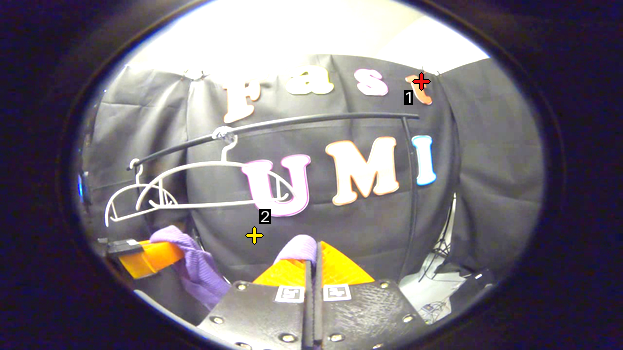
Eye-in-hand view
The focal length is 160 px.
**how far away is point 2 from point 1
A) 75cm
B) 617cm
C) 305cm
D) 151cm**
D

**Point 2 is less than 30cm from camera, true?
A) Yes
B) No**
B

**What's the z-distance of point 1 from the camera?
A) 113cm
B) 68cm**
B

